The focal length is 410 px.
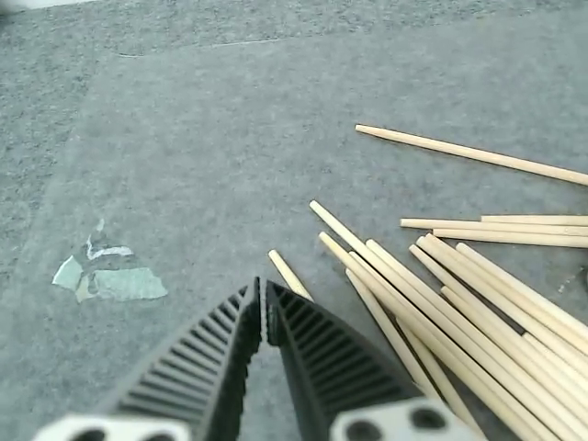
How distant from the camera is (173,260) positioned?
0.235m

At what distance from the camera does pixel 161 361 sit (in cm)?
9.4

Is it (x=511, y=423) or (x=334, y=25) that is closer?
(x=511, y=423)

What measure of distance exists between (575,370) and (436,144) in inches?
5.50

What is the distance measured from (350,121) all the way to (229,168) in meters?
0.087

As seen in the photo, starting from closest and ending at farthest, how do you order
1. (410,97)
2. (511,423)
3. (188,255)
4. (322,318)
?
(322,318), (511,423), (188,255), (410,97)

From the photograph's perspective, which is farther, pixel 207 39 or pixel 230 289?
pixel 207 39

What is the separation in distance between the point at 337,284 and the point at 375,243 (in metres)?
0.030

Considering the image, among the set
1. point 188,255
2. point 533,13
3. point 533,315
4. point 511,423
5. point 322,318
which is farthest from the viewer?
point 533,13

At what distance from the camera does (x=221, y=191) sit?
259 millimetres

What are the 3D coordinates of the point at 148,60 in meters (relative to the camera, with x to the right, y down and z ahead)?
(-0.119, -0.133, 0.344)

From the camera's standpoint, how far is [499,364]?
7.19 inches

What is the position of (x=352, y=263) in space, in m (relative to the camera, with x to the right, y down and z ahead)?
(0.031, 0.022, 0.218)

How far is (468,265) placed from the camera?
209 mm

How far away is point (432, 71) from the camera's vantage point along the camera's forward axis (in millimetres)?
298

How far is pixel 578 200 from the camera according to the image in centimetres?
22.8

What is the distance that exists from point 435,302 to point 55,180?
0.250 metres

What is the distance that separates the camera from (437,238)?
223 millimetres

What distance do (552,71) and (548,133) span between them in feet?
0.201

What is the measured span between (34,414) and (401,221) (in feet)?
0.683

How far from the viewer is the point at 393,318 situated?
0.202 m

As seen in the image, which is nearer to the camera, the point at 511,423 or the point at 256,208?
the point at 511,423

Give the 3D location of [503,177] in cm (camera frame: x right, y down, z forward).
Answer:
(12.2, -2.5, 24.1)
